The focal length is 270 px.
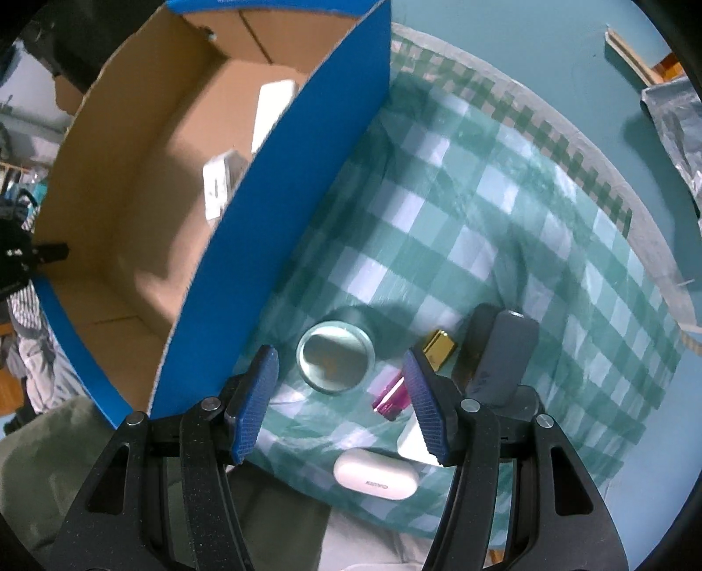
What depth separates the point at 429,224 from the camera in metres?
0.191

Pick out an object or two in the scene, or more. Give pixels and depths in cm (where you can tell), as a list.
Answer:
- grey case (503, 356): 15.0 cm
- round glass-lidded tin (335, 358)
- pink-purple tube (388, 397): 18.9 cm
- checked cloth (483, 228): 18.5 cm
- white earbud case (374, 478): 17.6 cm
- box (281, 210): 14.2 cm

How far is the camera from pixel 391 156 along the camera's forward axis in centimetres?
19.3

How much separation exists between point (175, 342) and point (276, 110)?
0.153 metres

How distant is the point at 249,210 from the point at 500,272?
182mm

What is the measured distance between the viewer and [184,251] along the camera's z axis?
0.219m

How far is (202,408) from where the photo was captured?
0.231 feet

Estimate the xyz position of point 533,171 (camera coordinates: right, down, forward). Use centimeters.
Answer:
(16.6, -9.7, 17.5)

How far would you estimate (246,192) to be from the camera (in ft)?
0.329

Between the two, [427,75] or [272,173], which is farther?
[427,75]

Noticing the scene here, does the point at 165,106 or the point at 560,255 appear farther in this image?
the point at 165,106

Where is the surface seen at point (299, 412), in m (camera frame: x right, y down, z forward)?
(-0.035, 0.108, 0.209)

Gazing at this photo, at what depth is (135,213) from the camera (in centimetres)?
22.7

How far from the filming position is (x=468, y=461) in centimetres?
5.2

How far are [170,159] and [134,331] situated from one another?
0.586 ft

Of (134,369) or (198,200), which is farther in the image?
(198,200)

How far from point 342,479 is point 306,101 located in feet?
0.832

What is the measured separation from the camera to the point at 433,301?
193 millimetres
